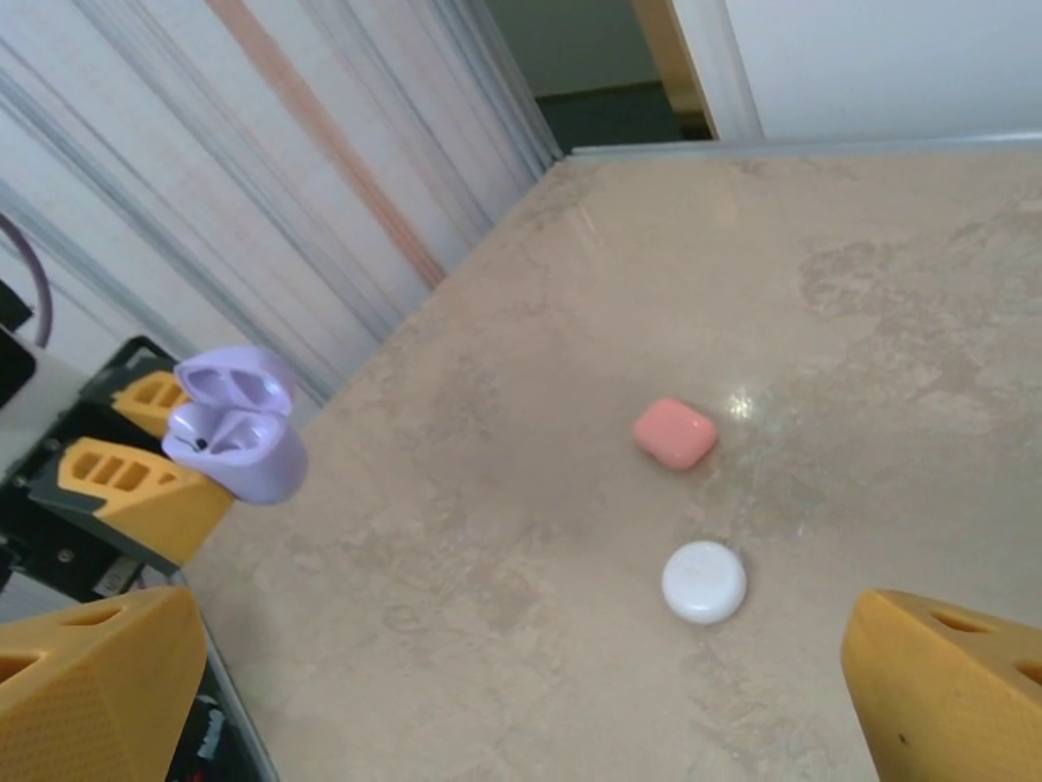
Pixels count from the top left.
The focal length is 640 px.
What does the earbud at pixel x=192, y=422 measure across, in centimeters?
It's about 1.5 cm across.
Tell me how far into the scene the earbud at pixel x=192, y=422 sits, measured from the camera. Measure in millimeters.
Around 205 mm.
